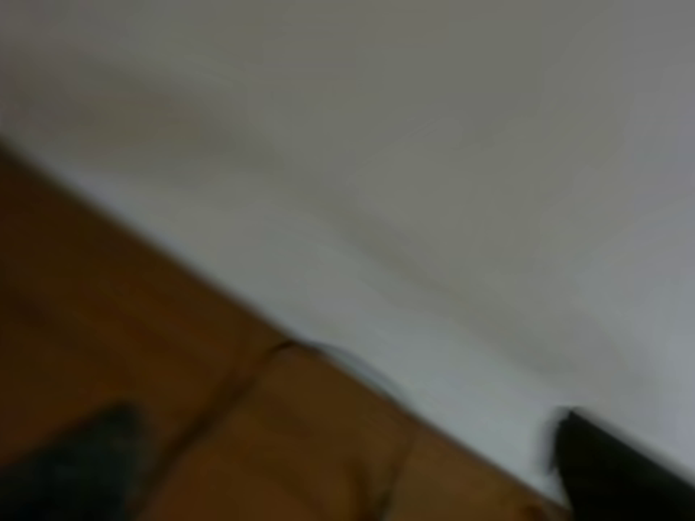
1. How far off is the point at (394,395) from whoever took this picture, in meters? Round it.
Close to 0.38 meters.
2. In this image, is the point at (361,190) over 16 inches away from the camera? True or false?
False
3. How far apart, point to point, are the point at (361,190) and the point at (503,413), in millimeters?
About 205 millimeters.
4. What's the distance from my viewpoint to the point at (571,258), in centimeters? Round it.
About 24 centimeters.
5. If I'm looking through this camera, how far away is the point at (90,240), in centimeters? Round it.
The camera is 33 centimeters from the point at (90,240).
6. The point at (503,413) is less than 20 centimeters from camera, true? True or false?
False
